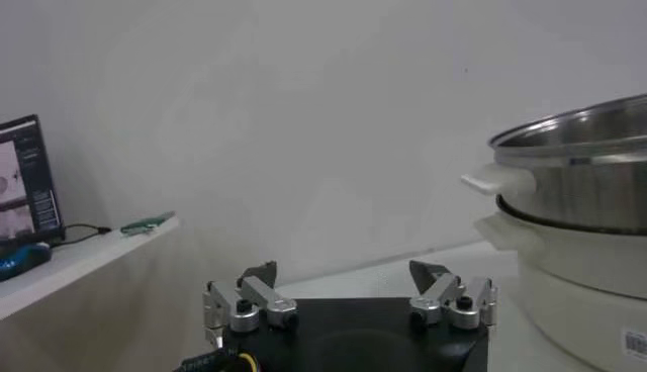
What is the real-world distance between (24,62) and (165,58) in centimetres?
31.8

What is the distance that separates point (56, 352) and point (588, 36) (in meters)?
1.323

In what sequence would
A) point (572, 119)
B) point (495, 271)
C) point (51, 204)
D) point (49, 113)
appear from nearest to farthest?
1. point (572, 119)
2. point (495, 271)
3. point (51, 204)
4. point (49, 113)

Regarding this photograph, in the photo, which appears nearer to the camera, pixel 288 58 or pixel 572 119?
pixel 572 119

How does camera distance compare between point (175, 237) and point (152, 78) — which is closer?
point (152, 78)

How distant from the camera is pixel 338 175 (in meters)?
0.667

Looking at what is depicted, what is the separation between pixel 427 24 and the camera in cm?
60.1

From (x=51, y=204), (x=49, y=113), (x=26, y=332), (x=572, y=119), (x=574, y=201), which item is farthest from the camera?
(x=26, y=332)

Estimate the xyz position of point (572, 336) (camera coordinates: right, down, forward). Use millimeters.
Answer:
(234, 136, 310)

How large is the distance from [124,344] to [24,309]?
26.4 centimetres

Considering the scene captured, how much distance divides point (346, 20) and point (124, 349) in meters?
0.883

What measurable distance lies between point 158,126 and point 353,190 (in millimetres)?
427

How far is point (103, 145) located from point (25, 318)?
19.43 inches

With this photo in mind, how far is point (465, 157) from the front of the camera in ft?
2.076

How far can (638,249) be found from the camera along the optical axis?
0.245 m

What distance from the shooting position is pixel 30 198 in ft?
2.103

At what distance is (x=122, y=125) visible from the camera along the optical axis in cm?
70.2

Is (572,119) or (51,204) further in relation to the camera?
(51,204)

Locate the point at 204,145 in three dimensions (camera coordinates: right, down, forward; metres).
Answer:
(-0.246, -0.096, 0.688)

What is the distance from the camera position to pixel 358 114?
64.3 cm

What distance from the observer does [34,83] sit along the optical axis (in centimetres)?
70.9

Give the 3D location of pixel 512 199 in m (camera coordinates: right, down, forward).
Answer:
(0.199, 0.009, 0.350)

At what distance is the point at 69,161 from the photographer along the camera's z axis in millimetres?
730
